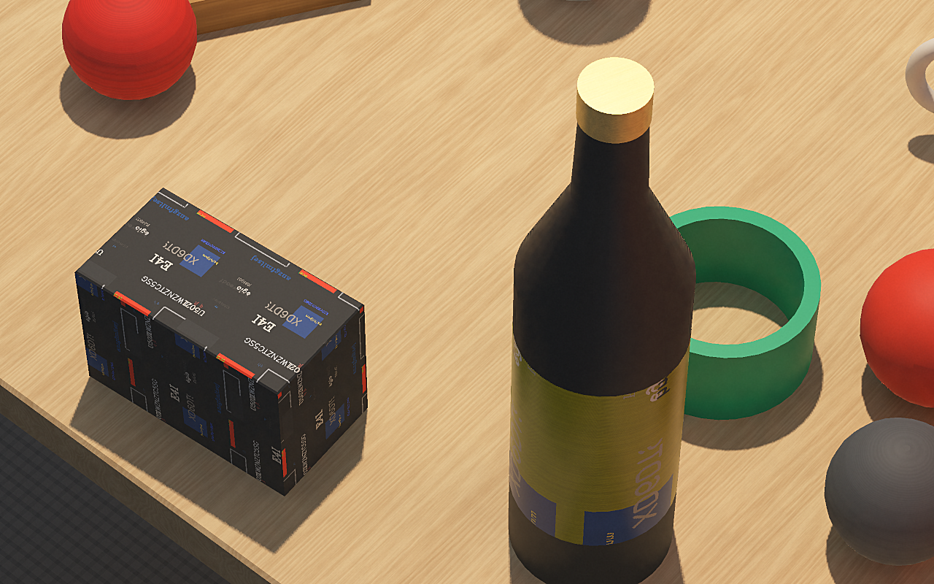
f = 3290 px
the box at (224, 340) camera range (m) = 1.48
sensor-to-point (184, 329) distance (m) = 1.49
spatial distance the ball at (885, 491) to the box at (224, 340) (m) = 0.30
